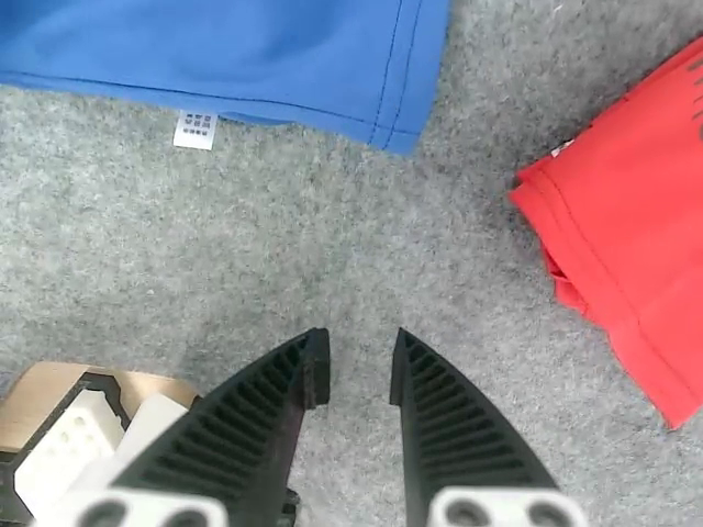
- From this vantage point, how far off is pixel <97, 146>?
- The estimated depth of pixel <97, 146> from the camera is 200 millimetres.
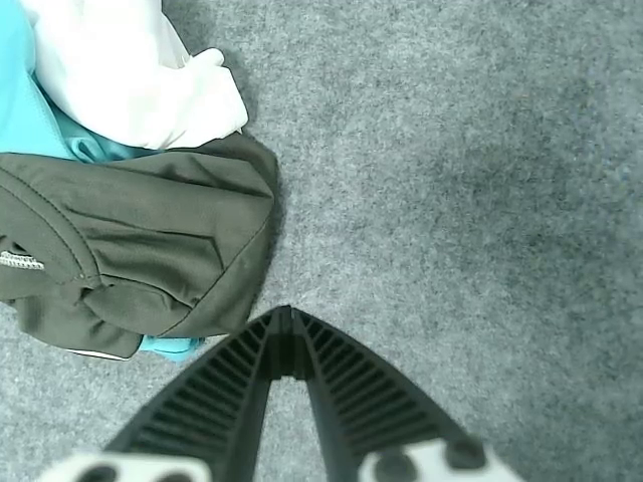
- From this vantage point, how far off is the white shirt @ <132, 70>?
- The estimated depth of the white shirt @ <132, 70> from the camera is 216 millimetres.
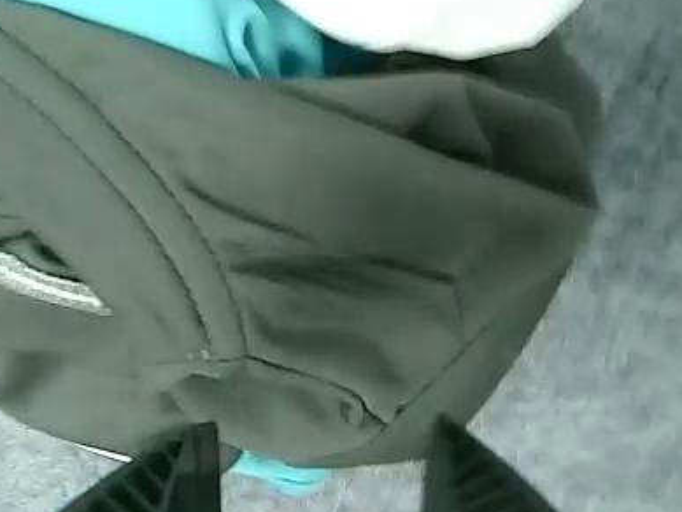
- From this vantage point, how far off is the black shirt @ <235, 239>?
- The estimated depth of the black shirt @ <235, 239> from the camera is 148 millimetres.
